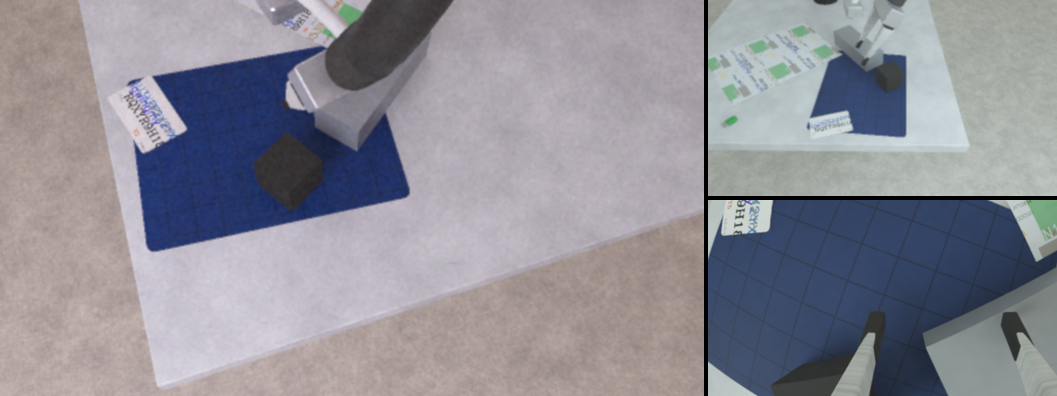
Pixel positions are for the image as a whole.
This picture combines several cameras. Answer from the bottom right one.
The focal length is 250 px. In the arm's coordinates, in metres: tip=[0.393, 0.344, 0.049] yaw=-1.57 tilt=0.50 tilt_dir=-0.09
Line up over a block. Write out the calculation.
Block: at (1052, 320)
Going straight down, the gripper lands at: (935, 311)
Error right in the image ~ 0.064 m
Error up in the image ~ -0.003 m
Image right, in the arm's axes = (cos(yaw), sin(yaw)) = (cos(-1.57), sin(-1.57)) = (0.001, -1.000)
Image up, in the arm's axes = (-sin(yaw), cos(yaw)) = (1.000, 0.001)
Move = error right * image right + error up * image up = 0.064 * (0.001, -1.000) + (-0.003) * (1.000, 0.001) = (-0.003, -0.064) m
Target = tip + move = (0.393, 0.344) + (-0.003, -0.064) = (0.390, 0.280) m
Length of the move = sqrt((-0.003)**2 + (-0.064)**2) = 0.064 m
Already lined up (within 0.02 m)? 0.064 >= 0.02, so no
